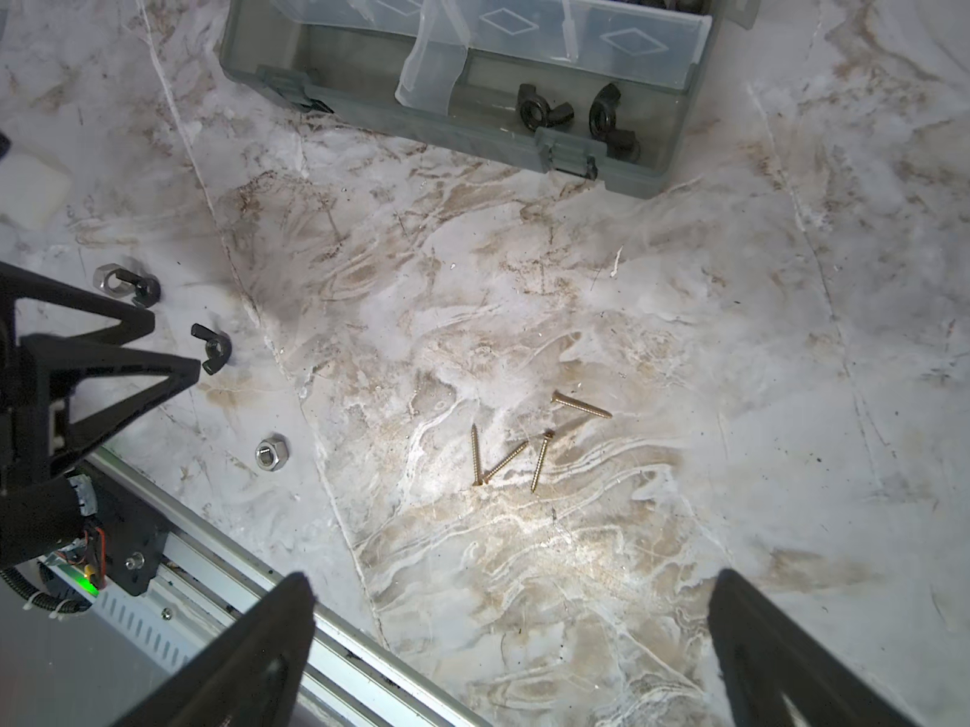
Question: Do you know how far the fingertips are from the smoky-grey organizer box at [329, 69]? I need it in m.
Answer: ~0.354 meters

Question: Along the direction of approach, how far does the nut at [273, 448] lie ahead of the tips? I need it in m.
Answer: ~0.195 meters

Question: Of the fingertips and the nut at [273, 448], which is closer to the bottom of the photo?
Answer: the fingertips

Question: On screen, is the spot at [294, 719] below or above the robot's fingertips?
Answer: below

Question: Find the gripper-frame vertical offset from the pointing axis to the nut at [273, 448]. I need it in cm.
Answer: down 11.3 centimeters

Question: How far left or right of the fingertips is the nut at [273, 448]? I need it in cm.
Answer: left 18.3 centimeters

